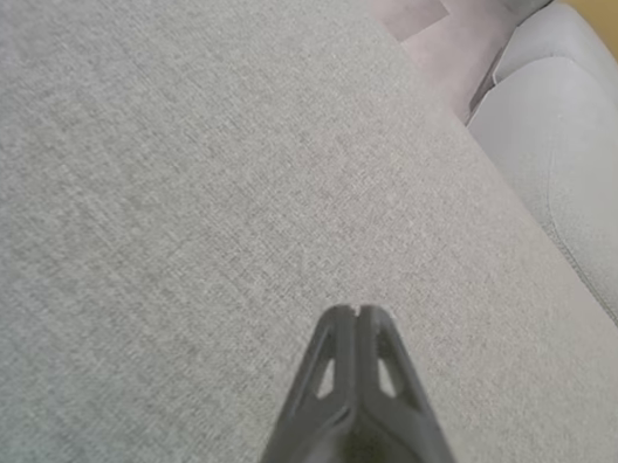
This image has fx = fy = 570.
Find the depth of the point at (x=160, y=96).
0.189 meters.
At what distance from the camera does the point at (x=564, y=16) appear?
2.123 meters.
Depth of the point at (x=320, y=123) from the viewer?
0.246 meters.
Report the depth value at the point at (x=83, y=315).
0.137 meters.
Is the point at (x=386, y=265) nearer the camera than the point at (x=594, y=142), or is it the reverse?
The point at (x=386, y=265).
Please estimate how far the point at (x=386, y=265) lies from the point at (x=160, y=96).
0.101 meters.
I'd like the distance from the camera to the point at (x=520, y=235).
0.351 meters.
